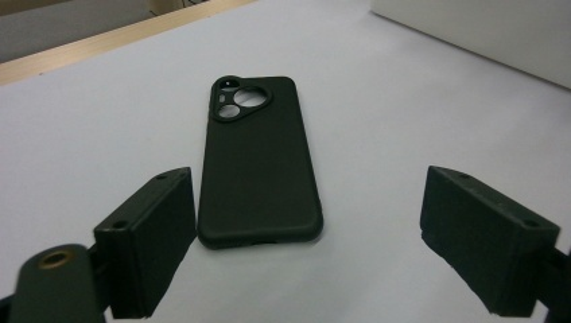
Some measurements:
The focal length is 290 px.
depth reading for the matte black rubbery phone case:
18.6 cm
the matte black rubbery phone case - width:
7.6 cm
